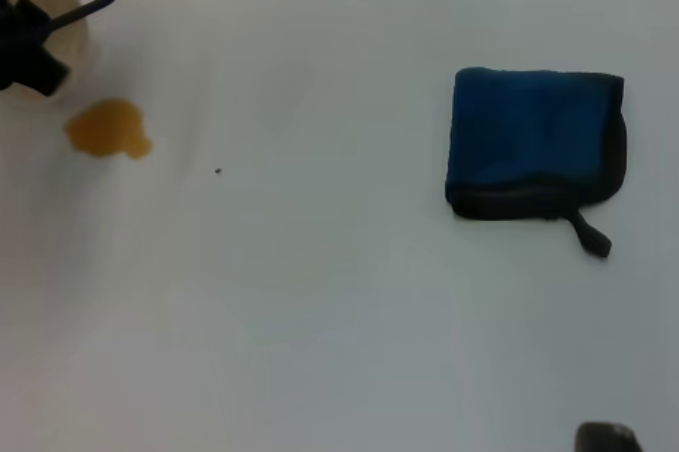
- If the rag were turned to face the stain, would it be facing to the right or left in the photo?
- left
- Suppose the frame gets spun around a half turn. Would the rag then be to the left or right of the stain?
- left
